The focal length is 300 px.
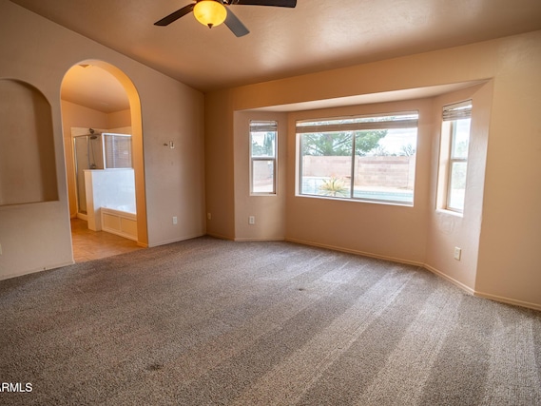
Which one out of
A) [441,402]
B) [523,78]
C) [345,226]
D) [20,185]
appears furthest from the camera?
[345,226]

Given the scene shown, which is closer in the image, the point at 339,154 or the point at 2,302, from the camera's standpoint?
the point at 2,302

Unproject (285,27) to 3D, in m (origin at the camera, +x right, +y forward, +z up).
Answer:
(0.15, 3.09, 1.79)

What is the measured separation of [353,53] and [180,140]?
3.03 metres

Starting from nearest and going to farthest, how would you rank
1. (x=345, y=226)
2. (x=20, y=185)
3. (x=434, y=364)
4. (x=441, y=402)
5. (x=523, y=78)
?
(x=441, y=402), (x=434, y=364), (x=523, y=78), (x=20, y=185), (x=345, y=226)

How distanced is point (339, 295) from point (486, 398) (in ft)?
4.76

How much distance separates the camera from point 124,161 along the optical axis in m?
6.68

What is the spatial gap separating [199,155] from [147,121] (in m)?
1.09

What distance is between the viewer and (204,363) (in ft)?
6.78

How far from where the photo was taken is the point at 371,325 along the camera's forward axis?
255cm

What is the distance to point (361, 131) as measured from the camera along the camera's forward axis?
4401 mm

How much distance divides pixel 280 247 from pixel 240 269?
1.11 meters

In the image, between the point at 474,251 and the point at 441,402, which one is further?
the point at 474,251

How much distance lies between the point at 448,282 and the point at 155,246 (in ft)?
13.4

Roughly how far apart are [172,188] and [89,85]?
2942 millimetres

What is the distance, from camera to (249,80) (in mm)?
4583

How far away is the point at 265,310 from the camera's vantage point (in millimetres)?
2801

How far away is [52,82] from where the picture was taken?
12.0 ft

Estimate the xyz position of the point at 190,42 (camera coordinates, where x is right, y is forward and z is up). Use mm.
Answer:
(-957, 3631, 1923)

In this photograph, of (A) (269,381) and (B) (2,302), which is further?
(B) (2,302)

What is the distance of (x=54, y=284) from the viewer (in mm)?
3346

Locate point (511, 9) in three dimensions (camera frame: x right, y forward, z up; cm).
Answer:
(191, 243, 153)

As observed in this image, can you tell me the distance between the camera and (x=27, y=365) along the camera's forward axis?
2.02m
